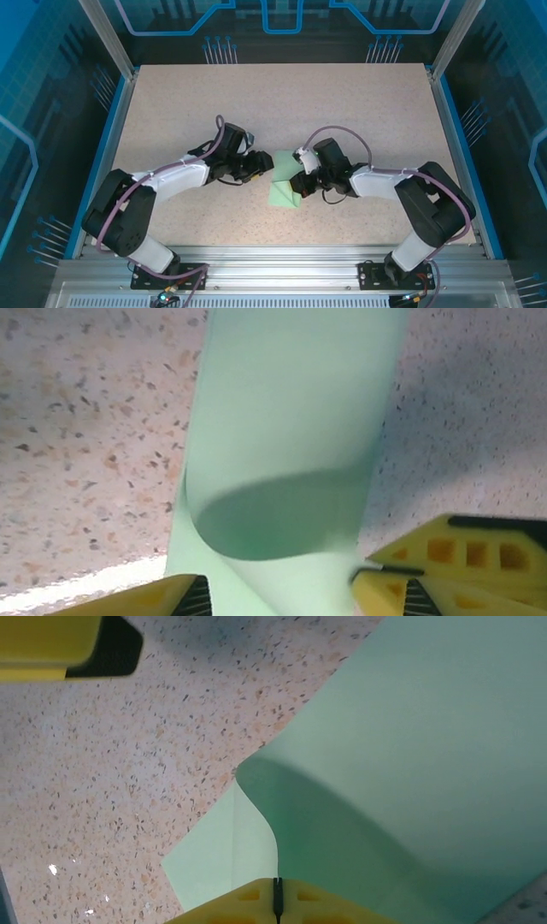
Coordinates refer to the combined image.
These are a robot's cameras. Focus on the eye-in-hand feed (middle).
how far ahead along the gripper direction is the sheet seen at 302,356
99 mm
